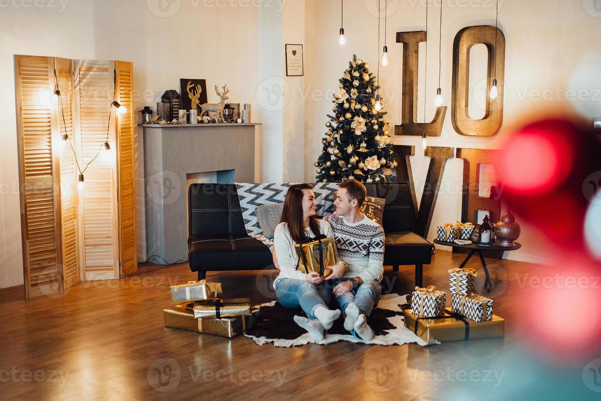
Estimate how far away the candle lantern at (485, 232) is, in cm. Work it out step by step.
Opposite edges: (487, 215), (484, 246)
Actual size ≈ 24.3 cm
Apparent size = √((487 - 484)² + (246 - 215)²) = 31 px
Focal length ≈ 600 px
Depth = focal length · actual size / apparent size = 600 · 24.3 / 31 = 470.3 cm
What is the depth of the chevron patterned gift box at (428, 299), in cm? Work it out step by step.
Opposite edges: (411, 300), (446, 300)
Actual size ≈ 21.6 cm
Apparent size = 446 - 411 = 35 px
Depth = focal length · actual size / apparent size = 600 · 21.6 / 35 = 370.3 cm
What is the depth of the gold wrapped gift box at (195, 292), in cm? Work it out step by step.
Opposite edges: (170, 294), (221, 287)
Actual size ≈ 33.5 cm
Apparent size = √((221 - 170)² + (294 - 287)²) = 51 px
Depth = focal length · actual size / apparent size = 600 · 33.5 / 51 = 394.1 cm
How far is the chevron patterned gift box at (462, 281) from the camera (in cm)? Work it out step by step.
Opposite edges: (448, 272), (476, 272)
Actual size ≈ 19.4 cm
Apparent size = 476 - 448 = 28 px
Depth = focal length · actual size / apparent size = 600 · 19.4 / 28 = 415.7 cm
